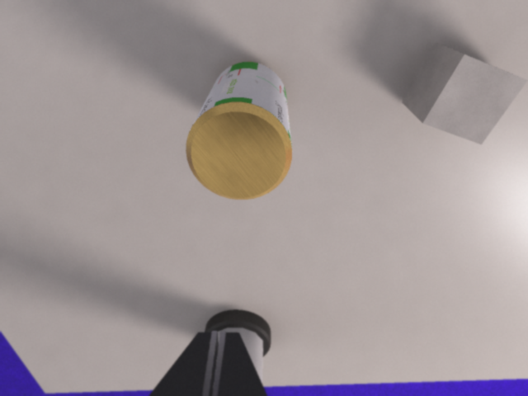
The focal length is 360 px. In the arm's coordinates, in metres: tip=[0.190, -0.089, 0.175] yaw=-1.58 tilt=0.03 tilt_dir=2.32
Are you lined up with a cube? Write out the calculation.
Cube: at (461, 93)
Going straight down, the gripper lands at: (241, 191)
Error right in the picture ≈ 0.158 m
Error up in the picture ≈ 0.047 m
Picture right, in the arm's axes = (cos(yaw), sin(yaw)) = (cos(-1.58), sin(-1.58)) = (-0.009, -1.000)
Picture up, in the arm's axes = (-sin(yaw), cos(yaw)) = (1.000, -0.009)
Move = error right × picture right + error up × picture up = 0.158 × (-0.009, -1.000) + 0.047 × (1.000, -0.009) = (0.046, -0.158) m
Goal = tip + move = (0.190, -0.089) + (0.046, -0.158) = (0.236, -0.247) m
Length of the move = √(0.046² + (-0.158)²) = 0.165 m
Lined up (within 0.02 m)? 0.165 ≥ 0.02, so no
